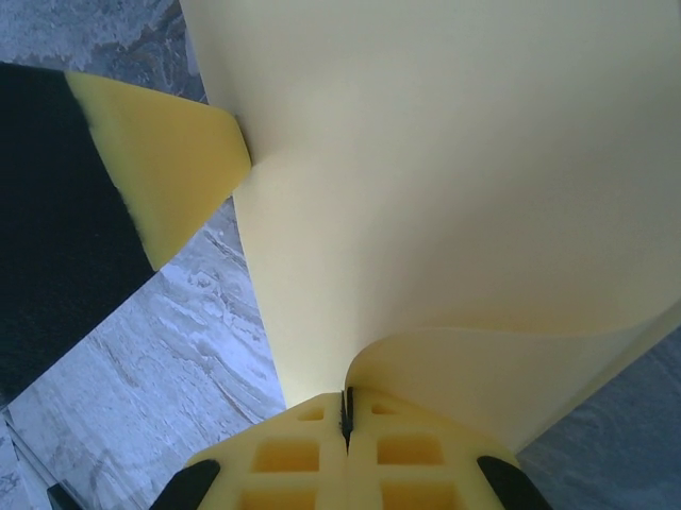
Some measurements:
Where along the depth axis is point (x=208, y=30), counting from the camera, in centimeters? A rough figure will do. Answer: Approximately 10 cm.
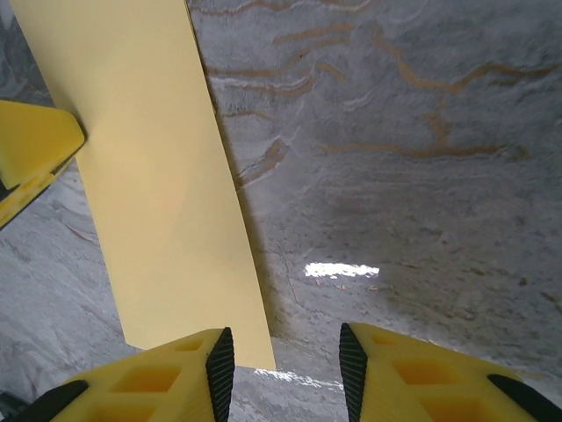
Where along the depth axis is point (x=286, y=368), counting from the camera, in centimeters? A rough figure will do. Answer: Approximately 14 cm.
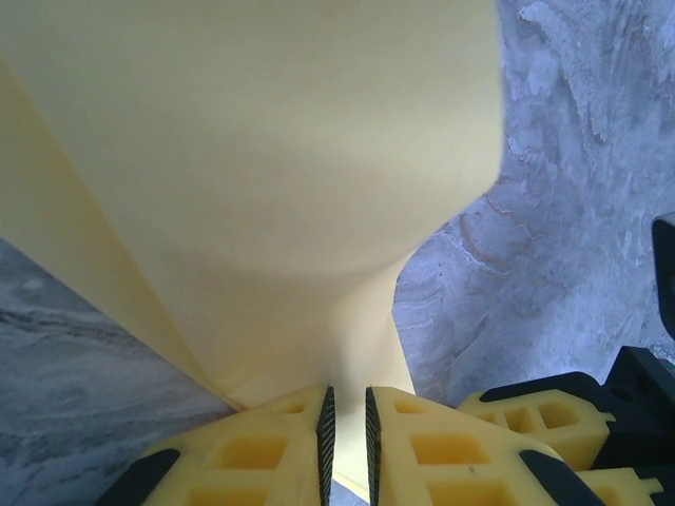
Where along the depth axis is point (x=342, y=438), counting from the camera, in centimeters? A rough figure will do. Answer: Approximately 10 cm.
